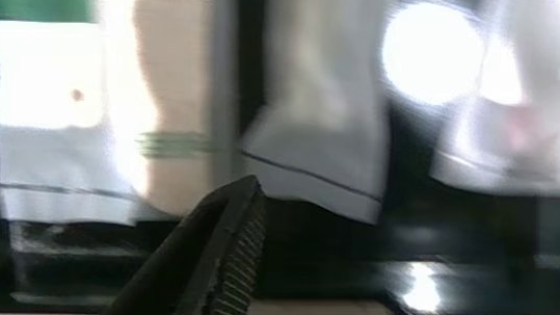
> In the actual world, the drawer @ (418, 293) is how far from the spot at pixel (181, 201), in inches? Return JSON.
{"result_in": 3.0}
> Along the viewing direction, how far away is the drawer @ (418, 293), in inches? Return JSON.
{"result_in": 8.1}
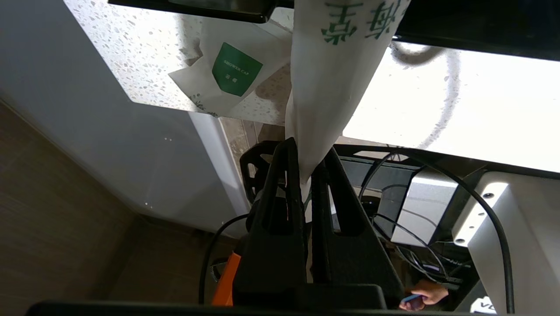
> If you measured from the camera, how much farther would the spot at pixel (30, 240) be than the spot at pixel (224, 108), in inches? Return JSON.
{"result_in": 36.0}
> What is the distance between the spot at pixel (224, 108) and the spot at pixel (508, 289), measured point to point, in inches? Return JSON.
{"result_in": 13.4}
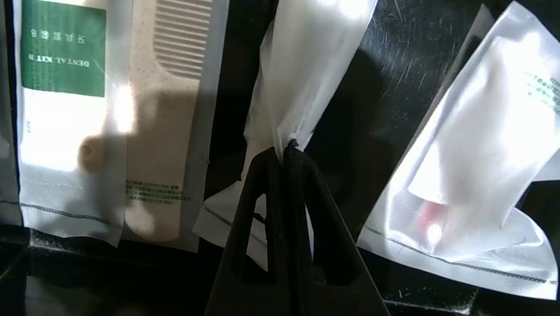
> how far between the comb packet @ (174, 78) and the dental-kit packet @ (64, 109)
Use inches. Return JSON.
{"result_in": 1.5}
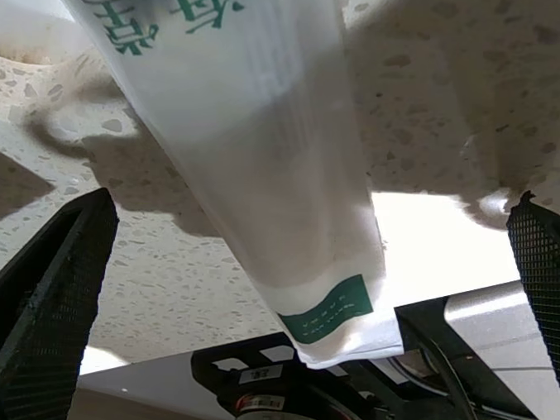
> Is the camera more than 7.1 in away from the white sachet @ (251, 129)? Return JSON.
{"result": false}
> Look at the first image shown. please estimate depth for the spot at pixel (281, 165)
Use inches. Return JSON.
{"result_in": 8.3}
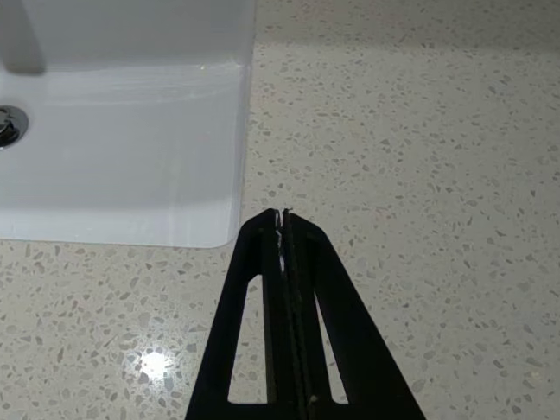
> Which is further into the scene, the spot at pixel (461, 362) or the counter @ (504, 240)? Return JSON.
{"result": "counter @ (504, 240)"}
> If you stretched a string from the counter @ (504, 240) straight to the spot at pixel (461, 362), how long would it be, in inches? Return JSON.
{"result_in": 2.8}
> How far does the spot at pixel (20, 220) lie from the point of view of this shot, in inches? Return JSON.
{"result_in": 14.8}
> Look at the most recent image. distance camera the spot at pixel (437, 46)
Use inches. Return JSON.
{"result_in": 14.7}
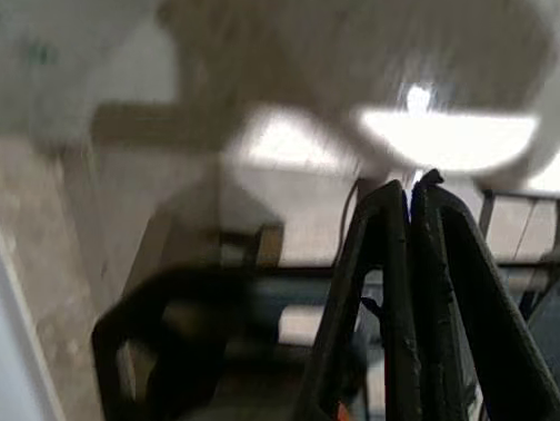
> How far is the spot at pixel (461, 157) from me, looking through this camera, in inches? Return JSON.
{"result_in": 7.9}
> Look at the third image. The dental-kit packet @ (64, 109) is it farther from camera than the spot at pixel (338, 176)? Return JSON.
{"result": false}
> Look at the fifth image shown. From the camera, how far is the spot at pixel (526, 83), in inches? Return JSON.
{"result_in": 13.7}
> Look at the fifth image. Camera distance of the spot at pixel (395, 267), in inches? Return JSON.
{"result_in": 10.3}
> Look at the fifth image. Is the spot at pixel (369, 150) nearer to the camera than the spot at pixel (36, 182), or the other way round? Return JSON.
{"result": "spot at pixel (369, 150)"}
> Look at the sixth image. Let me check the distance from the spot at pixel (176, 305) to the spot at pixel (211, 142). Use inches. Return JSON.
{"result_in": 5.1}
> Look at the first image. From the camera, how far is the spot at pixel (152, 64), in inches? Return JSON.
{"result_in": 8.2}
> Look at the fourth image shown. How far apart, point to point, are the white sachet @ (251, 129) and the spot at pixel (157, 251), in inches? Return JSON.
{"result_in": 3.2}
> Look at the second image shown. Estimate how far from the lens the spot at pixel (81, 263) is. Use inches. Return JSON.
{"result_in": 54.7}
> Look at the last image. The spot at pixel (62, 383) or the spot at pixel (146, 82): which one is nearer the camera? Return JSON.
{"result": "spot at pixel (146, 82)"}
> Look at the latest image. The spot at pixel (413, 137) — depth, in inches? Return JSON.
{"result_in": 7.8}
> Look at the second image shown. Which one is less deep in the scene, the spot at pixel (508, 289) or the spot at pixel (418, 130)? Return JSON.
{"result": "spot at pixel (418, 130)"}
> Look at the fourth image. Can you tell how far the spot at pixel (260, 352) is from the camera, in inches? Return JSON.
{"result_in": 14.5}
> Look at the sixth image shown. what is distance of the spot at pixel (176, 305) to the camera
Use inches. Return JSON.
{"result_in": 12.6}
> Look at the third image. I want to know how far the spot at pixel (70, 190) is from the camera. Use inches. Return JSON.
{"result_in": 5.6}
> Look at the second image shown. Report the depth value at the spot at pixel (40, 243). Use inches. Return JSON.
{"result_in": 46.1}
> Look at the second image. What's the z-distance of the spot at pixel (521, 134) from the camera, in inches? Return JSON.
{"result_in": 8.3}
